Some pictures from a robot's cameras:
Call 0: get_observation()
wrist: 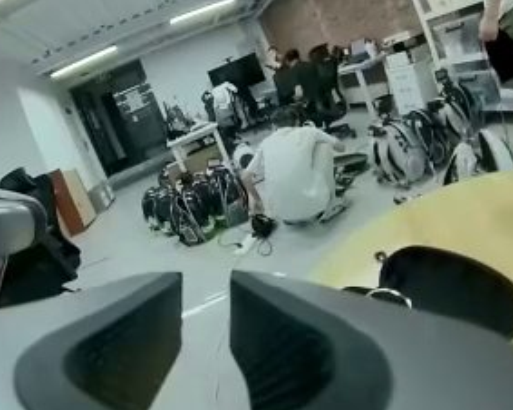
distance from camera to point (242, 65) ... 4.49 meters
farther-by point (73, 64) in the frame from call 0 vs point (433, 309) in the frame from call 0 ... 3.02 meters
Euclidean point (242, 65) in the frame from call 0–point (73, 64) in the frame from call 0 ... 2.95 meters
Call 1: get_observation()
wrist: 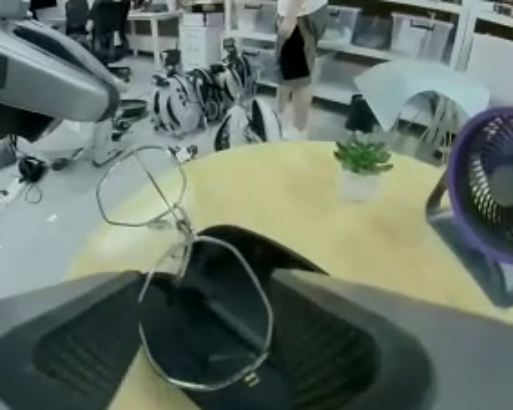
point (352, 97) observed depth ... 1.98 meters
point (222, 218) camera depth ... 0.33 meters
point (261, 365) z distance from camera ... 0.19 meters
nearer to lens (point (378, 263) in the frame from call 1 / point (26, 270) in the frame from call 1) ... point (378, 263) in the frame from call 1
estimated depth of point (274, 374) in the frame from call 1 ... 0.19 meters
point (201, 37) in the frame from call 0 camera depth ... 4.18 meters
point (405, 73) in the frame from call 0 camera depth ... 2.52 meters
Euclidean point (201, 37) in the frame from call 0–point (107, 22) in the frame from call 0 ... 1.72 meters
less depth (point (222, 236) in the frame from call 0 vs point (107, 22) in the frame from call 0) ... point (222, 236) in the frame from call 0
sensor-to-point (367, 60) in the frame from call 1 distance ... 2.15 meters
